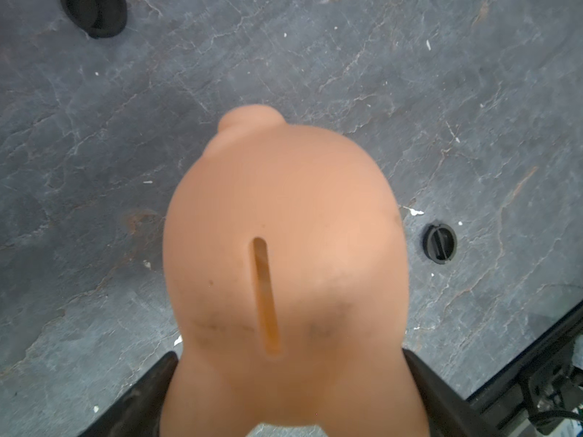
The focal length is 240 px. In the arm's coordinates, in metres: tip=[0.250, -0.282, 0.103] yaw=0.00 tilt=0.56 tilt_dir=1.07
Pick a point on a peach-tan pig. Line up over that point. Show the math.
Peach-tan pig: at (281, 227)
Where the gripper would land: (287, 359)
Error right in the picture ≈ -0.009 m
Error up in the picture ≈ 0.049 m
Picture right, in the arm's axes = (cos(yaw), sin(yaw)) = (cos(0.00), sin(0.00)) = (1.000, 0.000)
Picture up, in the arm's axes = (-sin(yaw), cos(yaw)) = (0.000, 1.000)
Move = error right × picture right + error up × picture up = -0.009 × (1.000, 0.000) + 0.049 × (0.000, 1.000) = (-0.009, 0.049) m
Target = tip + move = (0.250, -0.282) + (-0.009, 0.049) = (0.241, -0.233) m
Length of the move = √((-0.009)² + 0.049²) = 0.050 m
Lined up to begin with (within 0.02 m)? 0.050 ≥ 0.02, so no
